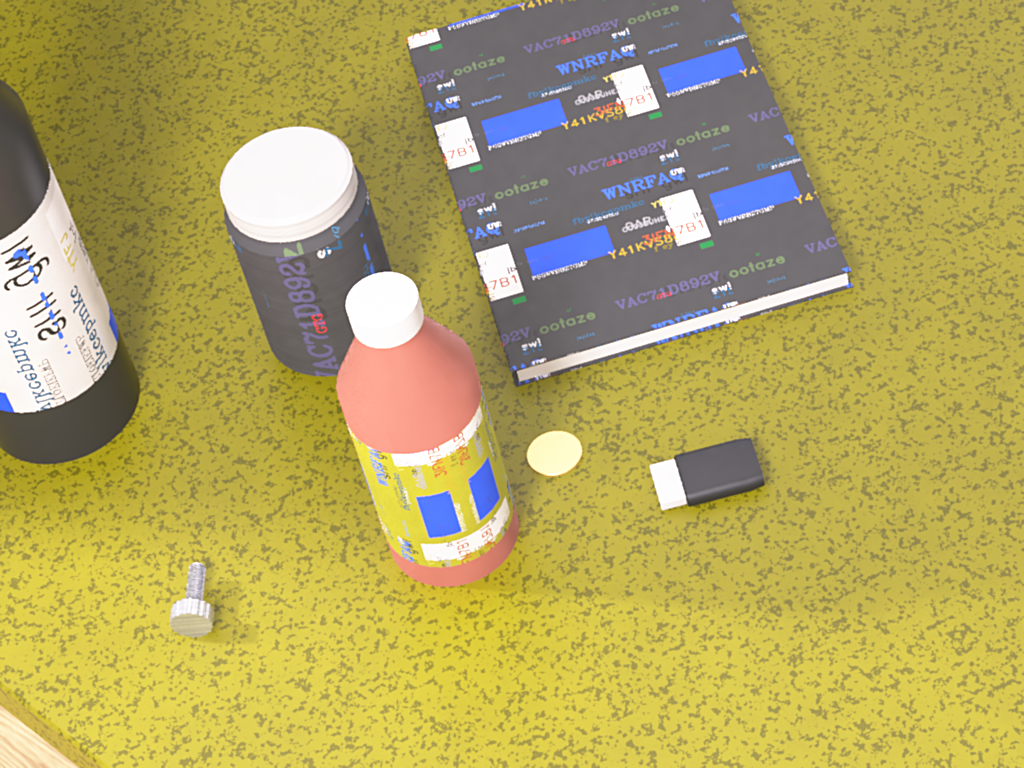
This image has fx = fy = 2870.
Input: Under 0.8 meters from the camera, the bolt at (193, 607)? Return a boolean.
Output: false
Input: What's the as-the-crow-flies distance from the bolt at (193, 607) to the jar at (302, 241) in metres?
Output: around 0.17 meters
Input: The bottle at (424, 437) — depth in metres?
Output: around 1.20 meters
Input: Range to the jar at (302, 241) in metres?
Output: around 1.30 meters
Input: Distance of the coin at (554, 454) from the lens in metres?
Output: around 1.32 meters
